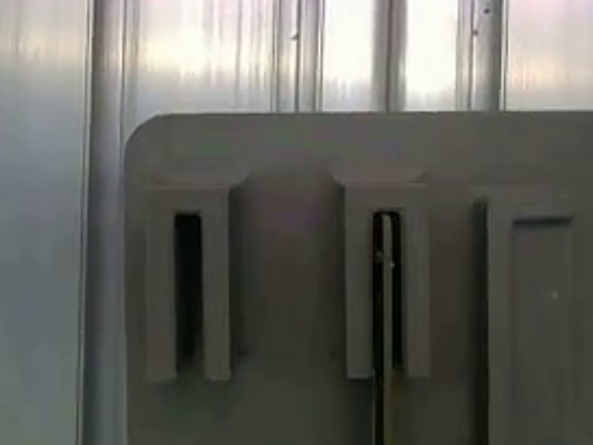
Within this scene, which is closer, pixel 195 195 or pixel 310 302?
pixel 195 195

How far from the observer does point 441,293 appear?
179 millimetres

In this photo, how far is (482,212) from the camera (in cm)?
17.8

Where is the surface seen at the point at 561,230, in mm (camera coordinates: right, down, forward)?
(53, 1, 172)

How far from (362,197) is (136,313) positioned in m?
0.052

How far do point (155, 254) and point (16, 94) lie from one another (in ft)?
0.182

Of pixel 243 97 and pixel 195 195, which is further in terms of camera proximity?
pixel 243 97

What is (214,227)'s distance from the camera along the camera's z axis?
15.8 cm

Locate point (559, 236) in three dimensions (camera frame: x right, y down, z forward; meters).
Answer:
(0.053, 0.003, 0.172)

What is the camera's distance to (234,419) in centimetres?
18.3

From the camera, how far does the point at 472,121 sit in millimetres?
179

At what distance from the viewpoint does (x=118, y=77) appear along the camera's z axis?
0.618 ft

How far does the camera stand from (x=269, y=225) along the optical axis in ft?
0.590

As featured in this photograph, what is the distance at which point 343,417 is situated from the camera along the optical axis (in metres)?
0.182

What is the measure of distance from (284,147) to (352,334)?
0.041 metres

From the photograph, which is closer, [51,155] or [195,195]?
[195,195]

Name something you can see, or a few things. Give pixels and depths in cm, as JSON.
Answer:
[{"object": "neighbour block", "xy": [162, 278], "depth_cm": 15.9}, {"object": "slotted block", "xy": [356, 269], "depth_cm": 17.1}, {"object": "slatted aluminium table", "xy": [9, 293], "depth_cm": 18.9}]

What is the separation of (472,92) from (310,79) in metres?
0.035
